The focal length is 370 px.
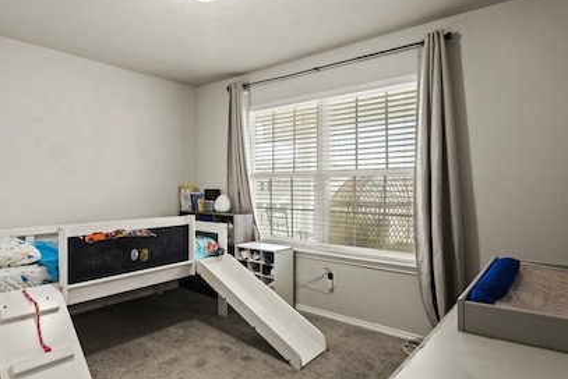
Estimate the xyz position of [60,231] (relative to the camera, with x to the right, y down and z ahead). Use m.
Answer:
(-1.32, 0.25, 2.00)

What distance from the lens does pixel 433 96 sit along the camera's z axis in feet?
9.02

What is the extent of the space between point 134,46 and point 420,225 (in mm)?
2658

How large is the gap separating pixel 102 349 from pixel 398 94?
2.94m

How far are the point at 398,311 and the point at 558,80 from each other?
6.02ft

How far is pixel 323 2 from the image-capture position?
2473mm

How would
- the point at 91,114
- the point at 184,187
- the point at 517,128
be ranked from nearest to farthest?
the point at 517,128, the point at 91,114, the point at 184,187

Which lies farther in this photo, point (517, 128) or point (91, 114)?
point (91, 114)

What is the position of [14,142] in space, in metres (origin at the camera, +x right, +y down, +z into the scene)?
(-2.19, -0.38, 2.68)

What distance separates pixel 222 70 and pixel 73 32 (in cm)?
151

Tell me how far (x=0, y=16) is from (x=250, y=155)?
2424 millimetres

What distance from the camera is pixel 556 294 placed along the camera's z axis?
161 cm

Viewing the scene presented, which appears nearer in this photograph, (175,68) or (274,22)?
(274,22)

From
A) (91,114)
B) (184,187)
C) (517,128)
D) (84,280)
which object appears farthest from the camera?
(184,187)

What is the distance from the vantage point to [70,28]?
2547 mm

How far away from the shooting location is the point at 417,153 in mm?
2832

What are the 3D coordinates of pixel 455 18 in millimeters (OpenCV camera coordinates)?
(1153, -1186, 2804)

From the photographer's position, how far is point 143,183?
376cm

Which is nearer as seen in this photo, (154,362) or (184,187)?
(154,362)

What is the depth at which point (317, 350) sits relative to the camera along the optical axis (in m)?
2.58

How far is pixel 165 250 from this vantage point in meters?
2.59

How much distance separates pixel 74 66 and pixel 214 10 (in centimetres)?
156

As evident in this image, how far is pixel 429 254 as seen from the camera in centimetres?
279
